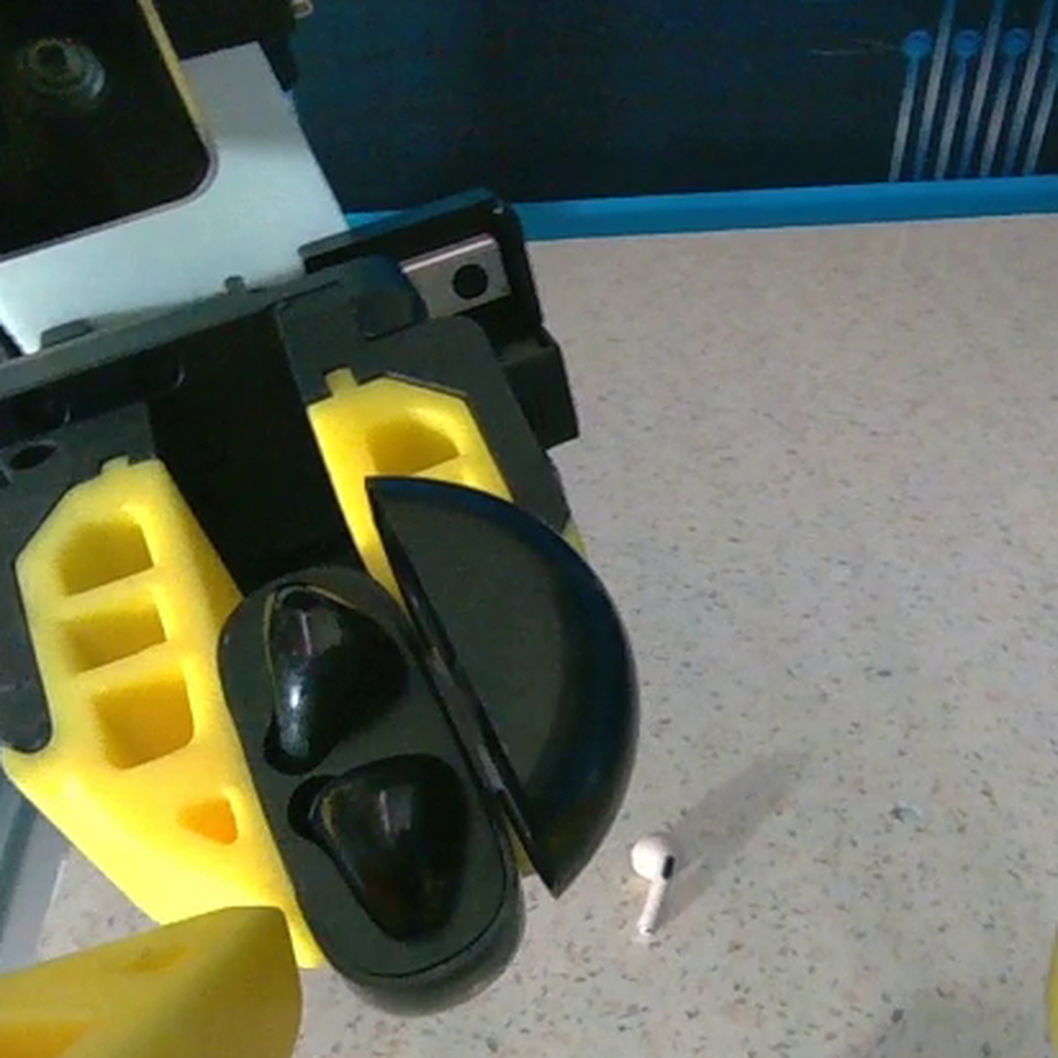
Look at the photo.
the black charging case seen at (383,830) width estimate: 1.6 inches
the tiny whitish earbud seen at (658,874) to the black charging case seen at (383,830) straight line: 9.3 inches
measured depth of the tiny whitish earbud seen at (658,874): 12.5 inches
